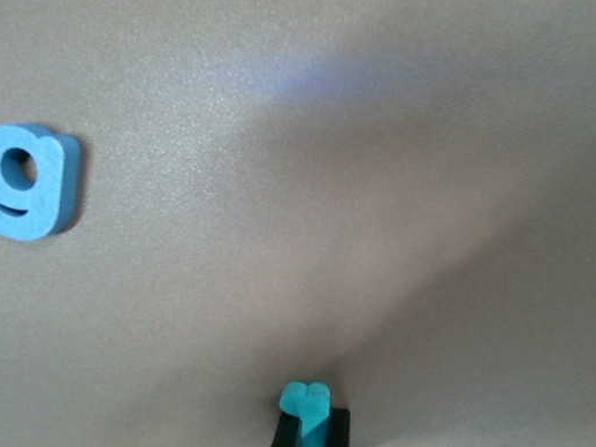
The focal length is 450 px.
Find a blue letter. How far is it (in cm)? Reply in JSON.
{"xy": [25, 210], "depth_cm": 13.3}
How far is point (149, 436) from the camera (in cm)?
16.0
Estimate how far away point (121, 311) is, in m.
0.15
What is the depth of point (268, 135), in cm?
12.9
